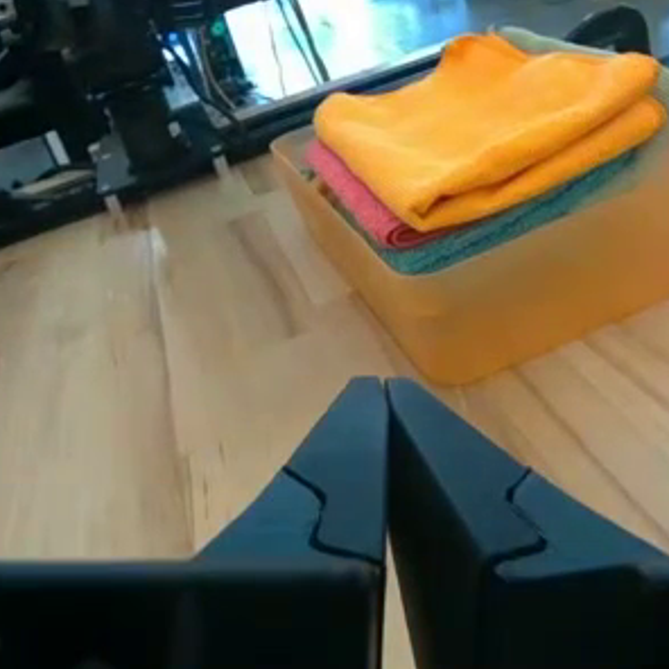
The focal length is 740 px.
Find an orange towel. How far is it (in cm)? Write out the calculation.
Location: (525, 109)
Edges: (362, 180), (632, 54)
Apparent size = sqrt((632 - 362)**2 + (180 - 54)**2) = 298 px
Actual size ~ 15.1 cm
Depth = focal length * actual size / apparent size = 740 * 15.1 / 298 = 37.5 cm
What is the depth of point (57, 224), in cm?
69.1
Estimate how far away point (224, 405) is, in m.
0.378
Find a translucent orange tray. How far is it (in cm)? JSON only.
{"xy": [475, 317], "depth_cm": 32.4}
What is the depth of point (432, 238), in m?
0.348
